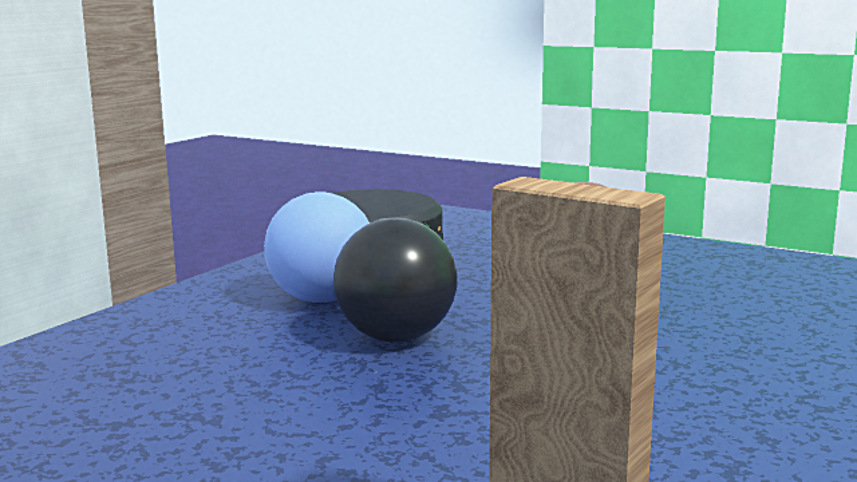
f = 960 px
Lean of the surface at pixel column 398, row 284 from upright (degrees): 13
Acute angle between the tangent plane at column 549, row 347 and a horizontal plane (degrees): 90
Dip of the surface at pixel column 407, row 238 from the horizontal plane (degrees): 34
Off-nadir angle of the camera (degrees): 75
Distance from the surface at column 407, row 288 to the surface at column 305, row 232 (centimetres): 8
